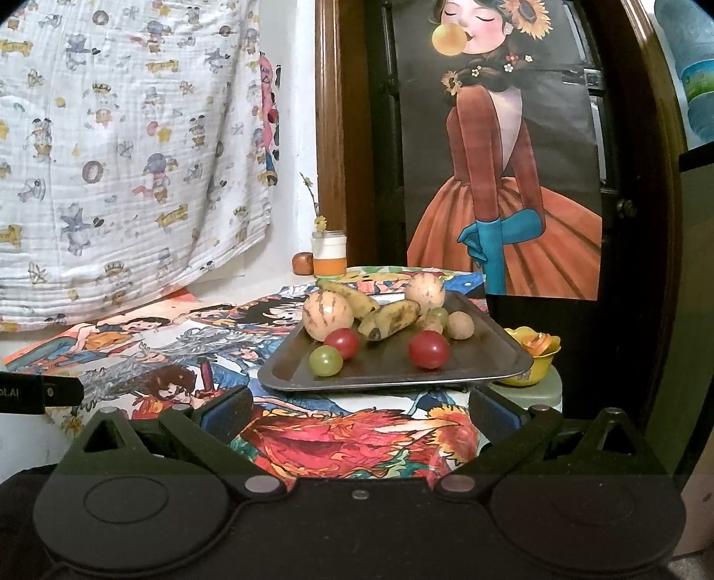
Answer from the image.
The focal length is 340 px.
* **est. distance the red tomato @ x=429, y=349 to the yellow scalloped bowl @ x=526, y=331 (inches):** 28
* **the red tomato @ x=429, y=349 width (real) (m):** 0.03
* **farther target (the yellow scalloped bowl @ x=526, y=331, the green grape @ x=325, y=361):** yellow scalloped bowl
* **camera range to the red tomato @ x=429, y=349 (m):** 0.25
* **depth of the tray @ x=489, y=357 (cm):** 26
